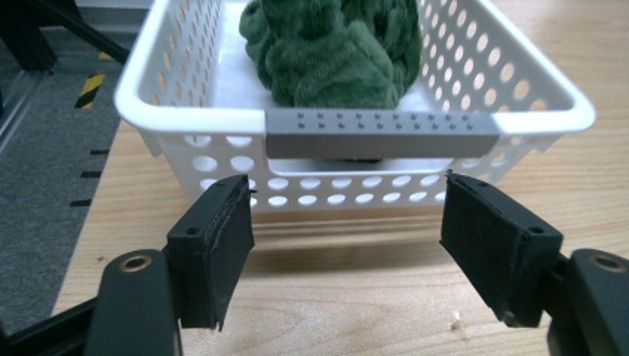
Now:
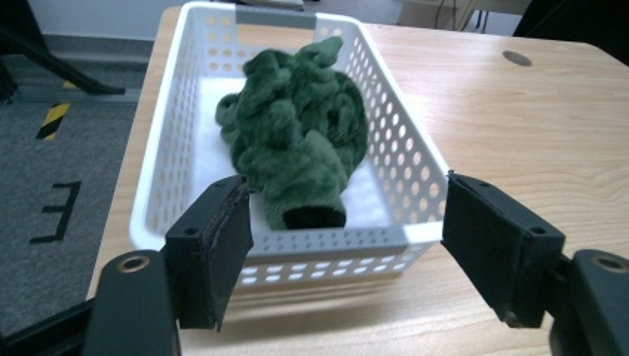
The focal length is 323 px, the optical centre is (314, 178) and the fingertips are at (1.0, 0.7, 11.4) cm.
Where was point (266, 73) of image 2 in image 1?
out of view
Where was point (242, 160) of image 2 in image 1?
[270, 58]
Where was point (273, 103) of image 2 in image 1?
out of view
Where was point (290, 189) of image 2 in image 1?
[330, 87]
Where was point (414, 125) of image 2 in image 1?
[491, 15]
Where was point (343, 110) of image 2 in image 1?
[393, 13]
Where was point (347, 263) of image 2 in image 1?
[403, 183]
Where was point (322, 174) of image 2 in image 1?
[371, 75]
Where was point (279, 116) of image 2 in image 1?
out of view
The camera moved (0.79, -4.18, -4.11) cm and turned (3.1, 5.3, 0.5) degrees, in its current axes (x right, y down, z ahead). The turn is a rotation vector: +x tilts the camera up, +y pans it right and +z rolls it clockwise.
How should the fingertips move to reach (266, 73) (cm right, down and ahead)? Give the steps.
In image 1: out of view, so can't triangulate
Depth by eye ~ 20.5 cm
Right of the camera = (x - centre x) * depth / focal length = (266 - 314) * 20.5 / 323 = -3.0 cm
Down from the camera = (y - centre y) * depth / focal length = (73 - 178) * 20.5 / 323 = -6.7 cm
From the fingertips = (right, down, depth) - fingertips = (-3.0, -6.7, 20.5) - (1.0, 0.7, 11.4) = (-4.0, -7.4, 9.1) cm
Between the fingers? no
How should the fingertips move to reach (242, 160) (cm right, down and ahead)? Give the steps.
In image 1: (270, 58)
Lens distortion: small
With the camera's turn undone = (270, 58) rotated by (-3.1, -5.3, -0.5) degrees = (239, 76)
Parallax in y = 76 - 160 = -84 px
Pixels from centre = 76 - 178 = -102 px
Depth = (focal length * move down - pixels from centre * move ahead) / parallax = (323 * (-4.18) - (-102) * (-4.11)) / (-84) = (-1350.14 - 419.22) / (-84) = -1769.36 / (-84) = 21.1 cm
Right of the camera = (x - centre x) * depth / focal length = (242 - 314) * 21.1 / 323 = -4.7 cm
Down from the camera = (y - centre y) * depth / focal length = (160 - 178) * 21.1 / 323 = -1.2 cm
From the fingertips = (right, down, depth) - fingertips = (-4.7, -1.2, 21.1) - (1.0, 0.7, 11.4) = (-5.7, -1.9, 9.7) cm
Between the fingers? no
